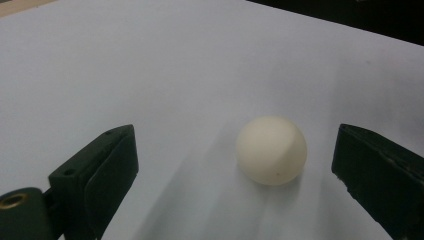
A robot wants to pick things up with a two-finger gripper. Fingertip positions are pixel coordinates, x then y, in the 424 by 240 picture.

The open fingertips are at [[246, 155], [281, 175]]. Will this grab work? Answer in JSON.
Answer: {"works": false, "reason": "too_narrow"}

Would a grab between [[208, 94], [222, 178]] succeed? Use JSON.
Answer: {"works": false, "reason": "slips"}

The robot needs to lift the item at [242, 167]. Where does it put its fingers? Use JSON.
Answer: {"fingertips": [[220, 142], [312, 191]]}

